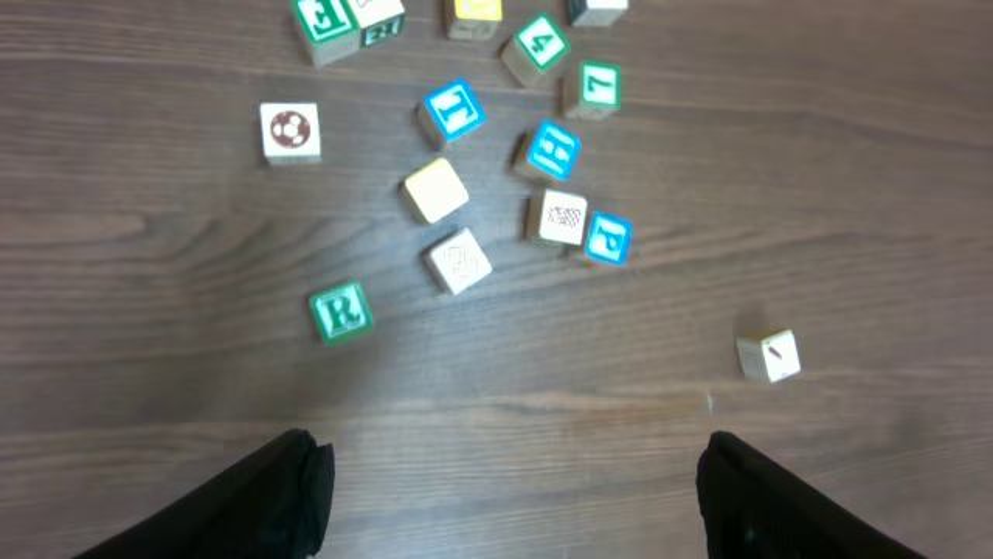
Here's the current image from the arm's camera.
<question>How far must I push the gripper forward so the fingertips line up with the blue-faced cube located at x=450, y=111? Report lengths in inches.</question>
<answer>9.8 in</answer>
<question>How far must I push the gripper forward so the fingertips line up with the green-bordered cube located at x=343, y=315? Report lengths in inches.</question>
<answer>7.3 in</answer>
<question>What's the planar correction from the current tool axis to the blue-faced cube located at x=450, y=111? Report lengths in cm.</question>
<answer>left 2.8 cm; up 3.0 cm</answer>
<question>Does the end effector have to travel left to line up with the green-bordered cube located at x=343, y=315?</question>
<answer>yes</answer>
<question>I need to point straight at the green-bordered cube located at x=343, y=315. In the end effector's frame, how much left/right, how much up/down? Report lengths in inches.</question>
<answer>left 3.5 in; down 3.0 in</answer>
